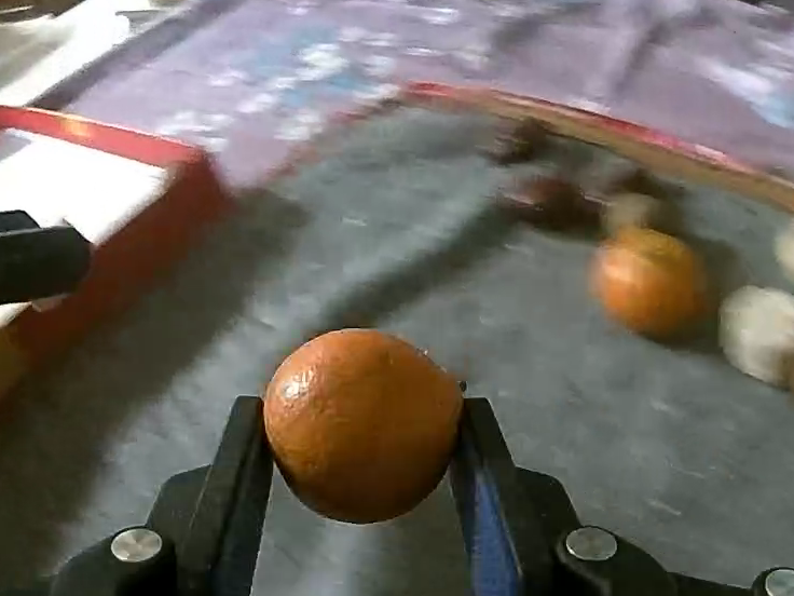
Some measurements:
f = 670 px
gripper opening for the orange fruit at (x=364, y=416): 3.3 centimeters.
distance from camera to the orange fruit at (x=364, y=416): 10.1 centimeters.
